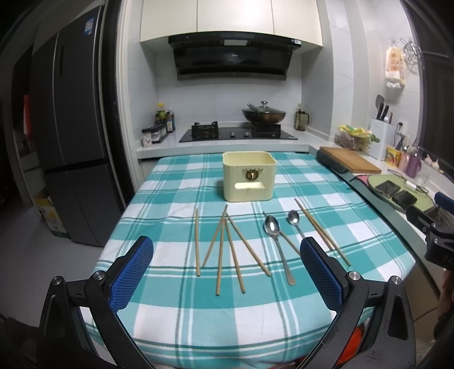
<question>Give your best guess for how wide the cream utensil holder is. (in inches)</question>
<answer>6.1 inches</answer>
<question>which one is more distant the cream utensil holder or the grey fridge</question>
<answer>the grey fridge</answer>
